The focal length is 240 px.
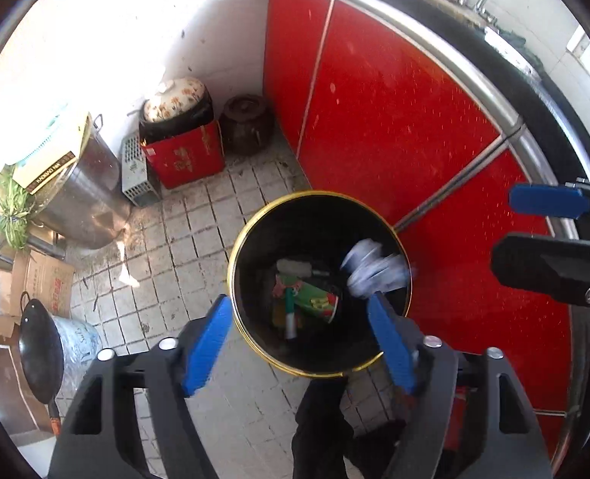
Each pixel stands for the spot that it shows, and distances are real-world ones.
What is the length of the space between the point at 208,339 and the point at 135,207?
0.966 m

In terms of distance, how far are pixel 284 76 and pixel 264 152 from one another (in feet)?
1.231

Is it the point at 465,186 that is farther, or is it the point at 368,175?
the point at 368,175

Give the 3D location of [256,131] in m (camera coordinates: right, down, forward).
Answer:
(-0.144, -0.397, 0.789)

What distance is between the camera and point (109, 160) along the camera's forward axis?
612 millimetres

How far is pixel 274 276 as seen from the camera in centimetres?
47.8

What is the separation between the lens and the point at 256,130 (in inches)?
30.99

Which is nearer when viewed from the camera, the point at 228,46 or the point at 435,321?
the point at 435,321

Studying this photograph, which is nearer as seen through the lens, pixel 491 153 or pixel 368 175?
pixel 491 153

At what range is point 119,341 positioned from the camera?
0.630 meters

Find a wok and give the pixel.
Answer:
[38,351]

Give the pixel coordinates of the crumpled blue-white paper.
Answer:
(374, 271)

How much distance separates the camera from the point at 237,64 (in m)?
0.686

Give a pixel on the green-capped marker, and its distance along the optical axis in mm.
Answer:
(289, 313), 446 mm

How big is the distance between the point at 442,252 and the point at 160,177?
0.889 meters

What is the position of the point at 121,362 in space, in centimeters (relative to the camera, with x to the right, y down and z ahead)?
(-6.8, 4.8, 6.3)

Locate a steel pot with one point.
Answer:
[80, 195]

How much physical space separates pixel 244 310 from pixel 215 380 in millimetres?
551

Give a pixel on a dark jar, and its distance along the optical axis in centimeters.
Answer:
[248,122], 75.4 centimeters

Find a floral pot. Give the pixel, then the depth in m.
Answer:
(175,101), 0.564 m

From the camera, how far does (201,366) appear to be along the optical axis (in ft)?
0.247

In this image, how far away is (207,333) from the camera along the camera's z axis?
87 mm

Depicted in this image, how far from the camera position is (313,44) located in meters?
0.394
